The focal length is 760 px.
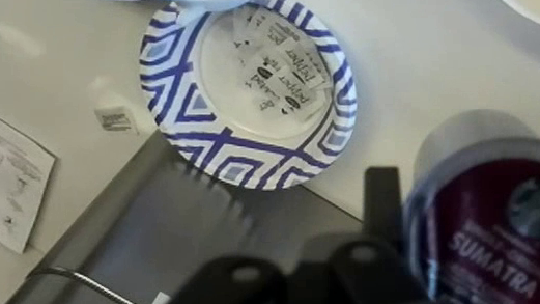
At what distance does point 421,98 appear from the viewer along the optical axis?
0.503 m

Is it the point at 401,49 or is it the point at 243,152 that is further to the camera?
the point at 243,152

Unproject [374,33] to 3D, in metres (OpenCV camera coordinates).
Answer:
(0.068, -0.077, 0.488)

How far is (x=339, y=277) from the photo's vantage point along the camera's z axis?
4.65 inches

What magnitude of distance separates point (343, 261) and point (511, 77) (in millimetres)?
380

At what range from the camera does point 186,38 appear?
0.519 metres

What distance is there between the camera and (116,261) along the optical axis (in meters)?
0.481

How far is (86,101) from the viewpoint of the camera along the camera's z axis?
61.5cm

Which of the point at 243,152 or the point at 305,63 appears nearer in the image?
the point at 305,63

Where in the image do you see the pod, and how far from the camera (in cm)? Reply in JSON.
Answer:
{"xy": [506, 243], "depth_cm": 15.7}

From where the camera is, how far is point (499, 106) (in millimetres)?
485

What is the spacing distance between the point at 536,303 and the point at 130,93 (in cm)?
46.9

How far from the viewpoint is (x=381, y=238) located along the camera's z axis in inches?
5.19

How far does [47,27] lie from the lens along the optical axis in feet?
1.927

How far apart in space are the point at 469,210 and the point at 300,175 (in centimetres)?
36.4

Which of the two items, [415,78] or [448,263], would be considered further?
[415,78]

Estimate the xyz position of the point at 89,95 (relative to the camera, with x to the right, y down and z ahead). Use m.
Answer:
(-0.137, -0.044, 0.611)

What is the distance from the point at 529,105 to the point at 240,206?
21.2 cm
